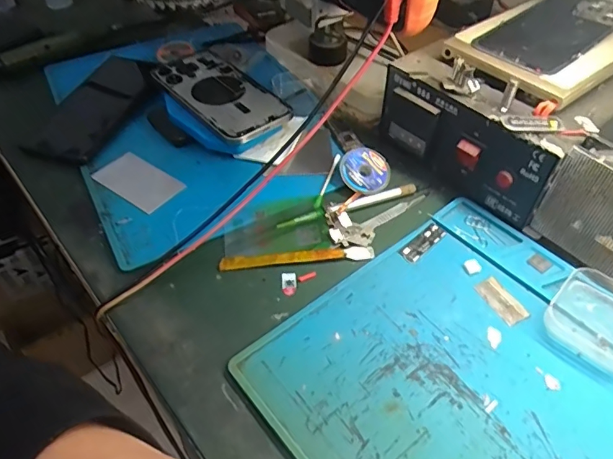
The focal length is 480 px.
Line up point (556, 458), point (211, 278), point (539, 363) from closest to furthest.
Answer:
point (556, 458)
point (539, 363)
point (211, 278)

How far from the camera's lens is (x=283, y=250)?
0.386 meters

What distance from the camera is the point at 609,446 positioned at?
0.283m

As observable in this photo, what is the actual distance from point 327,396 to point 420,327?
0.083m

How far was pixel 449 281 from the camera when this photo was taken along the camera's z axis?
365 mm

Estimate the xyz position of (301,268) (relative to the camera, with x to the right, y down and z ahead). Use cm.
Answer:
(-0.4, 3.1, 37.5)

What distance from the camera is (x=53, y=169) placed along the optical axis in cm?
45.4

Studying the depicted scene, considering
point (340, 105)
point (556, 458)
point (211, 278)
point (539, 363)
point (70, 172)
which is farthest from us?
point (340, 105)

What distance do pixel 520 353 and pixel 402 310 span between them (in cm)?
8.1

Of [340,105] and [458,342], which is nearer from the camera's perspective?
[458,342]

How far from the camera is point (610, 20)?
0.418 m

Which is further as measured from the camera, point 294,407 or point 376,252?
point 376,252

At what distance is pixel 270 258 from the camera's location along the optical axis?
379 millimetres

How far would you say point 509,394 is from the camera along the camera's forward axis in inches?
12.00

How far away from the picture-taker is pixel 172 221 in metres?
0.392

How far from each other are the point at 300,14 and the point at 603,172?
31.7 centimetres

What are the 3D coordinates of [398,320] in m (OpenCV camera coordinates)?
(0.065, 0.065, 0.342)

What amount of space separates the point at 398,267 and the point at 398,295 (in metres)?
0.027

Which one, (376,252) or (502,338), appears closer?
(502,338)

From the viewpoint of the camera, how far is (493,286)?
1.179ft

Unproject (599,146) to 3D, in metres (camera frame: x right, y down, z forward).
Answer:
(0.208, -0.059, 0.344)

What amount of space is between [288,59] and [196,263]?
287mm

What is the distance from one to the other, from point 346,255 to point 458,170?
12.1 cm
